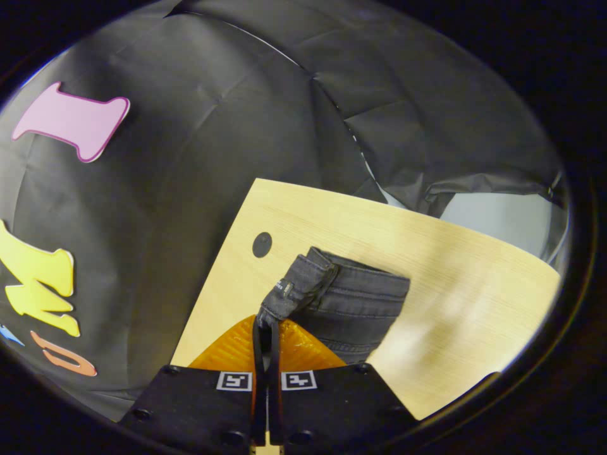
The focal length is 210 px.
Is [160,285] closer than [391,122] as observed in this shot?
Yes

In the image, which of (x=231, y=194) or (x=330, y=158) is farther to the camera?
(x=330, y=158)

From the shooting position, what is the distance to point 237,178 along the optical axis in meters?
0.52

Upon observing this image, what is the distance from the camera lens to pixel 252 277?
402 millimetres

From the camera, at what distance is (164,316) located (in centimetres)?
47.5

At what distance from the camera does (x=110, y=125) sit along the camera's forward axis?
0.23 metres

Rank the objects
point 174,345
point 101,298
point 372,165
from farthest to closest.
point 372,165 > point 174,345 > point 101,298

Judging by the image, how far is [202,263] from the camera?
1.758 feet

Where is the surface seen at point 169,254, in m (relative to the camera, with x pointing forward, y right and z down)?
(0.453, -0.355, 0.084)

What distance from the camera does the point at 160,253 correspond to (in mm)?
433

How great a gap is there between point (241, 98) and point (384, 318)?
0.60 metres

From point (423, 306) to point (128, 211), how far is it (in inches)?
23.02

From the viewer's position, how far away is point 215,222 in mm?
524

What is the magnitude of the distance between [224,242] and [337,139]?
0.56 m

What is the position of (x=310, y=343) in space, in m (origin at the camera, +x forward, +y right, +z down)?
(0.095, 0.007, 0.072)

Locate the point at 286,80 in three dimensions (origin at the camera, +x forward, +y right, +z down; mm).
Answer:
(455, -20, -497)

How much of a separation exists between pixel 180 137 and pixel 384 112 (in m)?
0.67

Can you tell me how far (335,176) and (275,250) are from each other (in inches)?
18.97

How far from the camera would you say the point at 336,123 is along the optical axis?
0.64 meters

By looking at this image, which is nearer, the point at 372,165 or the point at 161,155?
the point at 161,155

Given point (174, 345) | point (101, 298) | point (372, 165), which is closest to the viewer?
point (101, 298)

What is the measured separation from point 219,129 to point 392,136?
637mm

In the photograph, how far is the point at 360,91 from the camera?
1.726 ft
